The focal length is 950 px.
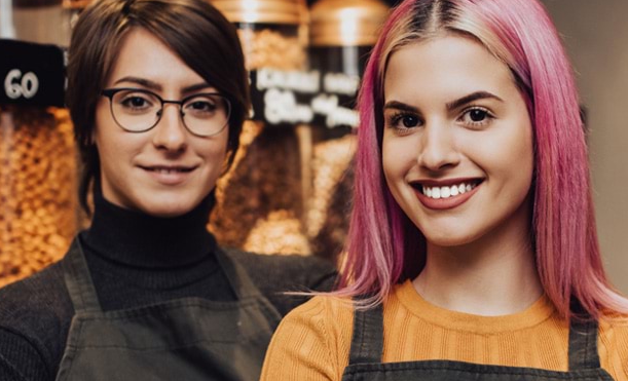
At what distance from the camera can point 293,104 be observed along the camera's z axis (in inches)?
77.9

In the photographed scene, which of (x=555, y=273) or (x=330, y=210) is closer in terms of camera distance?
(x=555, y=273)

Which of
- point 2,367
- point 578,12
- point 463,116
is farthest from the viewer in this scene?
point 578,12

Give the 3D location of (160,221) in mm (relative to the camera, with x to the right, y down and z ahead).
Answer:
(-257, 52, 1604)

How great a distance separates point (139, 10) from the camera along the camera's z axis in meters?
1.56

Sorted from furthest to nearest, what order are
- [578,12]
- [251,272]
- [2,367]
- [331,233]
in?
[578,12] → [331,233] → [251,272] → [2,367]

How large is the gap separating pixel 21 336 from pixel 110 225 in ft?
0.86

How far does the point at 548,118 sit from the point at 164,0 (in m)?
0.74

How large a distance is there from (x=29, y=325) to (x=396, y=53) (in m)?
0.68

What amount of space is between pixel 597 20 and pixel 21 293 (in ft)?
6.81

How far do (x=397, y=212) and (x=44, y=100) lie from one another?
0.73m

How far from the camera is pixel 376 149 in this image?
4.04 feet

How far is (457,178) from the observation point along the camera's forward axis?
1.08 meters

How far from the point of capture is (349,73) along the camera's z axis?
221cm

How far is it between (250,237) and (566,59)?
99 cm

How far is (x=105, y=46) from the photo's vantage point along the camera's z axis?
1543 mm

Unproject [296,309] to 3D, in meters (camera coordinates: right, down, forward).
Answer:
(-0.02, 0.15, 1.16)

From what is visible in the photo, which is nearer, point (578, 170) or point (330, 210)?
point (578, 170)

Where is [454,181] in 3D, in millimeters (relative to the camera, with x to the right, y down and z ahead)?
(160, -10, 1080)

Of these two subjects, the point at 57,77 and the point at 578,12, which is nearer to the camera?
the point at 57,77

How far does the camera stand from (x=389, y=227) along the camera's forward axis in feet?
4.14

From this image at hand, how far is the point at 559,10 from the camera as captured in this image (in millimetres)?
3032

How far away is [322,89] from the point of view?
6.79ft
